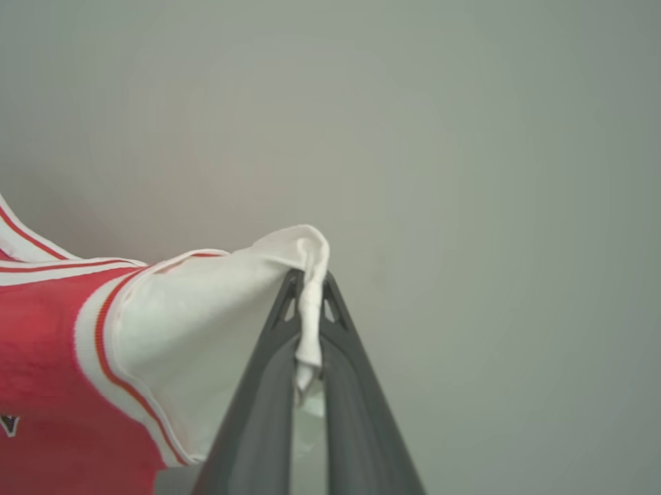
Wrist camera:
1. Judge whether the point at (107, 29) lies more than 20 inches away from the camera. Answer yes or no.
No
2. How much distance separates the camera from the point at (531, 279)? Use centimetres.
27.3 centimetres
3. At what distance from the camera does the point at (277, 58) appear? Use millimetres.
246 millimetres
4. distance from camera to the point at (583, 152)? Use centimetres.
23.9 centimetres
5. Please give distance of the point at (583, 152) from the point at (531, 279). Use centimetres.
9.7 centimetres
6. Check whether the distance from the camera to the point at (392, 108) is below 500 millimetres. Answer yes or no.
Yes
